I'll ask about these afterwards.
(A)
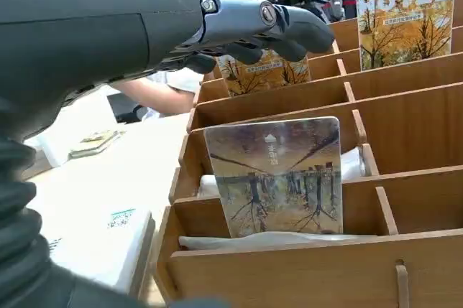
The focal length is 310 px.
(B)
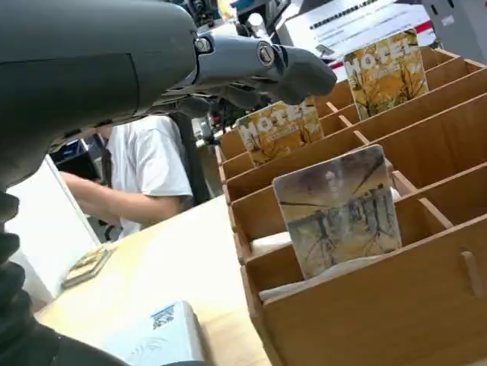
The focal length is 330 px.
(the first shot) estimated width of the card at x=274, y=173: 5.0 centimeters
